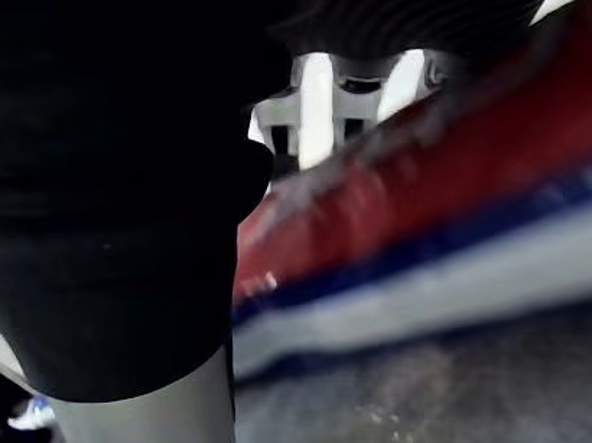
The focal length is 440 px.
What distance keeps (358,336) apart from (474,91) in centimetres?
6.2

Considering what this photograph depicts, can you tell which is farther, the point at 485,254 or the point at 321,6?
the point at 485,254

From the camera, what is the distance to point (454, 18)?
0.214 feet

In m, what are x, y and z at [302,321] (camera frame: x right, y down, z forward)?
(0.002, 0.025, 0.110)

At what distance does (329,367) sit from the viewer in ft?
0.384

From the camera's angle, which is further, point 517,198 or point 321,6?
point 517,198

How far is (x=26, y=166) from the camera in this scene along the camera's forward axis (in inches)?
2.10

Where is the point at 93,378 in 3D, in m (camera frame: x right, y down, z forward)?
(-0.033, 0.026, 0.074)

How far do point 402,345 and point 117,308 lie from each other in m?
0.068

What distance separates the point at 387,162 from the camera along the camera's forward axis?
9.5 cm

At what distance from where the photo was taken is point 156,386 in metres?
0.077

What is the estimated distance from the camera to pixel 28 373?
0.077 m

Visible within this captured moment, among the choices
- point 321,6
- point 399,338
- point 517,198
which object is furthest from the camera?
point 399,338

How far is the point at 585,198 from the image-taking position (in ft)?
0.249

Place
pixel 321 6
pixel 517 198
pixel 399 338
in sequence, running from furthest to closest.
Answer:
pixel 399 338
pixel 517 198
pixel 321 6

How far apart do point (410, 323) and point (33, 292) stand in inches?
2.93

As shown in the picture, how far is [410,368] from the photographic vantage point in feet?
0.350

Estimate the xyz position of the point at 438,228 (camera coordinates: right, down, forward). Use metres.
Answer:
(0.029, 0.001, 0.089)

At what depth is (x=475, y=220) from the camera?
3.34 inches

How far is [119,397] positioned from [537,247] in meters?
0.081

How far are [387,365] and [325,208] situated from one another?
4.4 centimetres

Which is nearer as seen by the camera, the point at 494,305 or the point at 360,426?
the point at 494,305
